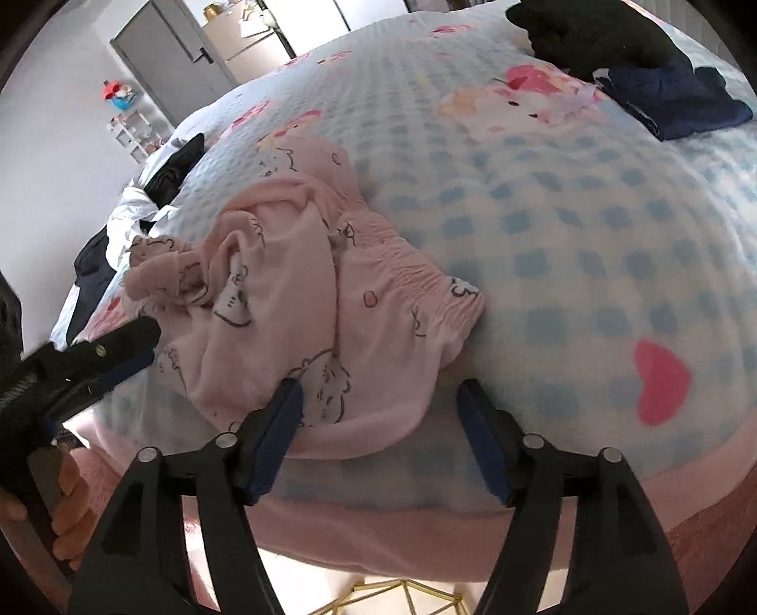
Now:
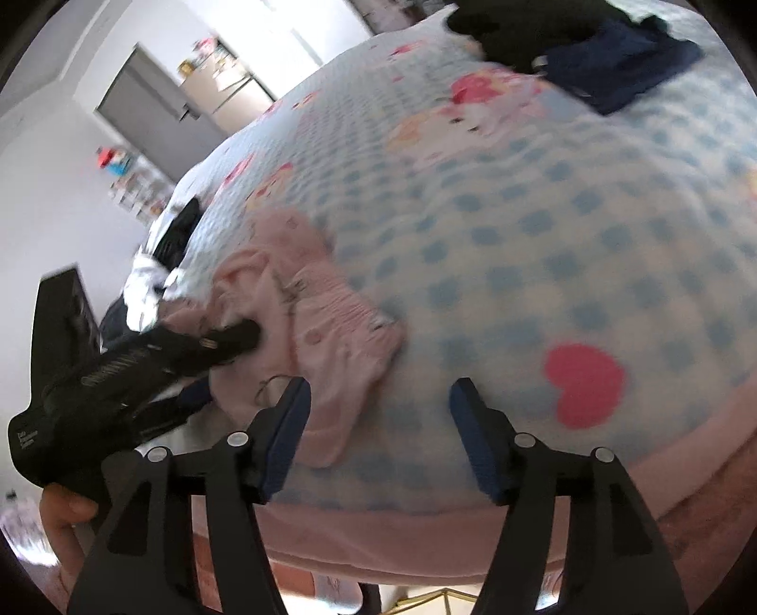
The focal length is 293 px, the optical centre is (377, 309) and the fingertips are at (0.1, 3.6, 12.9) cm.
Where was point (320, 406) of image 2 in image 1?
[374, 384]
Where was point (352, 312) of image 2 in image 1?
[418, 273]
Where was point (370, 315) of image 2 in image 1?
[446, 279]
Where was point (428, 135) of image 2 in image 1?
[485, 109]
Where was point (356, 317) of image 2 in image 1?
[425, 279]
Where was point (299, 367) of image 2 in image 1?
[345, 334]
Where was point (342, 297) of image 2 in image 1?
[401, 254]
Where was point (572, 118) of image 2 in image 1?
[634, 133]
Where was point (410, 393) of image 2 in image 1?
[493, 374]
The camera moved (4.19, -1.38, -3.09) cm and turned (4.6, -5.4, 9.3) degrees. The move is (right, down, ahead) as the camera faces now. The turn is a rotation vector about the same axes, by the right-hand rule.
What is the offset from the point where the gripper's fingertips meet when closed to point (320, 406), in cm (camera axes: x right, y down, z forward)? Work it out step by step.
Same point in image 1: (374, 384)
Lens distortion: small
Corrected for the turn = (374, 384) rotated by (-4.6, 5.4, -9.3) degrees = (416, 407)
Parallax in x = 416 - 320 = 96 px
Pixels from centre = 416 - 377 = 39 px
Depth = (focal length * move right - pixels from centre * move ahead) / parallax = (293 * 4.19 - 39 * (-3.09)) / 96 = (1227.67 - (-120.51)) / 96 = 1348.18 / 96 = 14.0 cm
Right of the camera ~ -2.9 cm
Down from the camera ~ 4.9 cm
From the fingertips = (right, down, depth) - fingertips = (-2.9, 4.9, 14.0) - (0.1, 3.6, 12.9) = (-3.0, 1.3, 1.1) cm
Between the fingers? maybe
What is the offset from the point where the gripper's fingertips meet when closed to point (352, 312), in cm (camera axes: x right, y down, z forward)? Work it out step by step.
Same point in image 1: (418, 273)
Lens distortion: small
Corrected for the turn = (418, 273) rotated by (-4.6, 5.4, -9.3) degrees = (442, 288)
Parallax in x = 442 - 352 = 90 px
Pixels from centre = 442 - 377 = 65 px
Depth = (focal length * move right - pixels from centre * move ahead) / parallax = (293 * 4.19 - 65 * (-3.09)) / 90 = (1227.67 - (-200.85)) / 90 = 1428.52 / 90 = 15.9 cm
Right of the camera = (x - centre x) * depth / focal length = (352 - 377) * 15.9 / 293 = -1.4 cm
Down from the camera = (y - centre y) * depth / focal length = (312 - 309) * 15.9 / 293 = 0.2 cm
From the fingertips = (right, down, depth) - fingertips = (-1.4, 0.2, 15.9) - (0.1, 3.6, 12.9) = (-1.5, -3.4, 3.0) cm
Between the fingers? no
